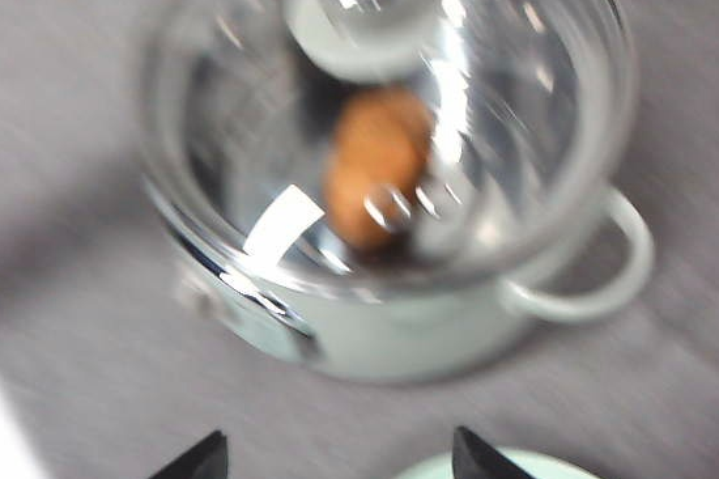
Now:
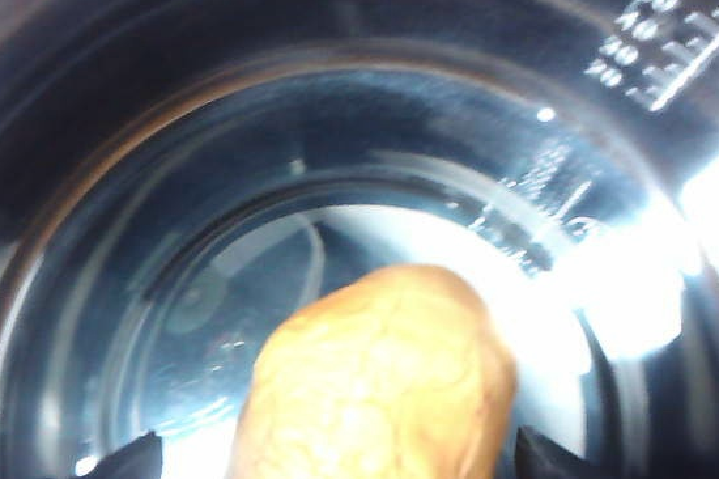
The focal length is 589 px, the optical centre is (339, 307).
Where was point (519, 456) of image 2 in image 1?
on the gripper
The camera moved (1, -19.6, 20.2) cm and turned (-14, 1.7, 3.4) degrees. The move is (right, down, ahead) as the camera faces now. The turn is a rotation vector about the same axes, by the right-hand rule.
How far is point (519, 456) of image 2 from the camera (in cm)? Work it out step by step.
In image 1: it moves with the camera, so can't triangulate
Depth: about 12.3 cm
